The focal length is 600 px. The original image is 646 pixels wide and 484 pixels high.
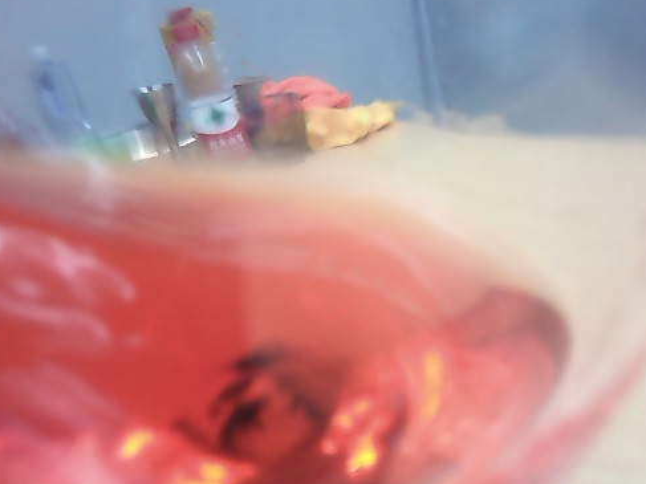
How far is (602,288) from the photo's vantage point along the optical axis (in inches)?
17.98

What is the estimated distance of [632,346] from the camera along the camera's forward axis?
0.385m

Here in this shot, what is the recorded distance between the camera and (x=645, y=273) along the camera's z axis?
0.461 meters

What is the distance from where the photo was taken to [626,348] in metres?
0.384

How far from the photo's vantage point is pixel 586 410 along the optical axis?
13.42 inches

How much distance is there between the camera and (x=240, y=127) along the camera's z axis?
95.2 centimetres

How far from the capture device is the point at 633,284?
45.3 centimetres

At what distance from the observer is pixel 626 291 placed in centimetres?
44.6

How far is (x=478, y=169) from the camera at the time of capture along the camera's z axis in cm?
79.5
